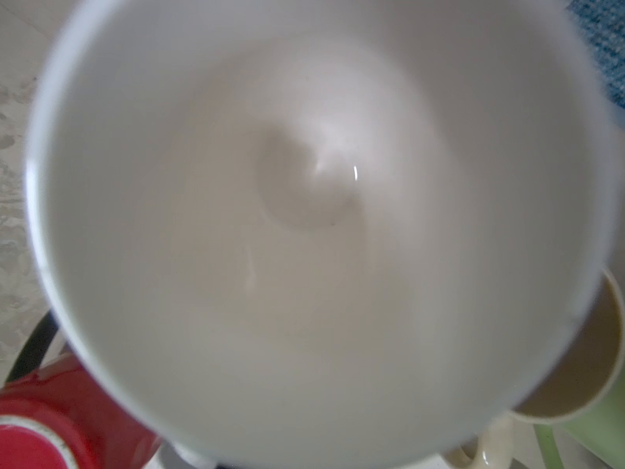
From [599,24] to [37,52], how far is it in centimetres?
46.1

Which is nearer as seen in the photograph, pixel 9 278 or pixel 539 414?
pixel 539 414

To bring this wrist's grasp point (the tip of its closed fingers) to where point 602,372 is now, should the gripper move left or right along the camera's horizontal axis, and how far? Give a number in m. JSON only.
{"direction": "right", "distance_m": 0.143}

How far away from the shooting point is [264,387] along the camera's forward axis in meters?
0.063

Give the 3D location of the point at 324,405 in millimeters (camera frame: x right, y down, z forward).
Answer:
(2, 37, 61)

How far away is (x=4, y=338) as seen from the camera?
188 mm

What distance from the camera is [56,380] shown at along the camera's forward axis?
124mm

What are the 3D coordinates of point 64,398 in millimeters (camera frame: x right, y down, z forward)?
(-121, 74, 119)

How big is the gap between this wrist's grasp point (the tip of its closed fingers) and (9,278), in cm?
25.5

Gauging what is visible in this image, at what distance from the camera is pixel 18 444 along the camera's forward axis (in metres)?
0.109

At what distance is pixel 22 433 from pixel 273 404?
129 millimetres

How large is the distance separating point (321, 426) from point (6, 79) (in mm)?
337

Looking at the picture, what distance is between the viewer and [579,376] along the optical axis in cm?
14.1

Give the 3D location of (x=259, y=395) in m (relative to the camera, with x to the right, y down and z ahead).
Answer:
(-0.013, 0.035, 0.062)

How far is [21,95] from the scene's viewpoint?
20.0 cm

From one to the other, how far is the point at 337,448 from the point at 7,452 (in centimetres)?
16.3

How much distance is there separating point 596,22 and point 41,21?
18.01 inches

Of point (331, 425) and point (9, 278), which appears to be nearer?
point (331, 425)

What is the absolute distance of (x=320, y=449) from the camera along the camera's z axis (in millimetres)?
64

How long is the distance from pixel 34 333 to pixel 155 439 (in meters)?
0.094

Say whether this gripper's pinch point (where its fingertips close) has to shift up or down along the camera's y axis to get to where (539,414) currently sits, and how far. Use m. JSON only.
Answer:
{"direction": "down", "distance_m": 0.028}

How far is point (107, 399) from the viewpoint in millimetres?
132

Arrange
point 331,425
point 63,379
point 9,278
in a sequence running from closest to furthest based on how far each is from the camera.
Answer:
1. point 331,425
2. point 63,379
3. point 9,278

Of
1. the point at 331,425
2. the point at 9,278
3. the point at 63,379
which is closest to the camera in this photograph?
the point at 331,425

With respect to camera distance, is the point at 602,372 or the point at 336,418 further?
the point at 602,372

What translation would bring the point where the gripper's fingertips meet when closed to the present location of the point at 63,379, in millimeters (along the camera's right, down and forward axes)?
(-122, 21, 31)

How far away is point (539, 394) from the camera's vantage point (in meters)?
0.142
